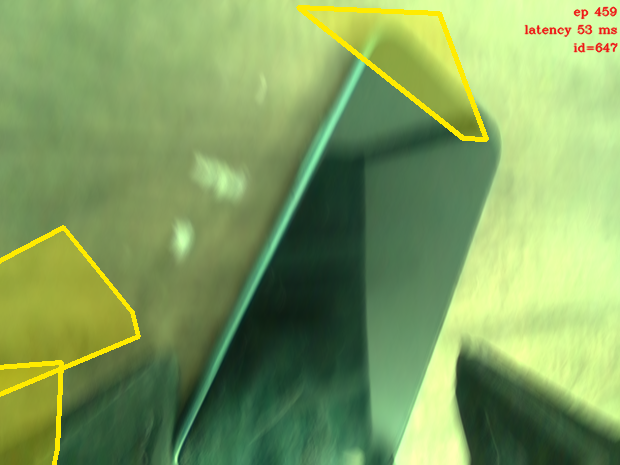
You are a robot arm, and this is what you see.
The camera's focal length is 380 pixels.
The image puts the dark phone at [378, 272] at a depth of 12.5 cm.
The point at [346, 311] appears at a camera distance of 11.9 cm.
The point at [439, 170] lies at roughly 13.6 cm from the camera.
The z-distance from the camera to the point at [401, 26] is 13.2 cm.
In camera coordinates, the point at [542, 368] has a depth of 17.6 cm.
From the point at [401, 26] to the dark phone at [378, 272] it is 8.7 cm.
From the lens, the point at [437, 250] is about 13.7 cm away.
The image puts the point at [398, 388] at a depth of 13.2 cm.
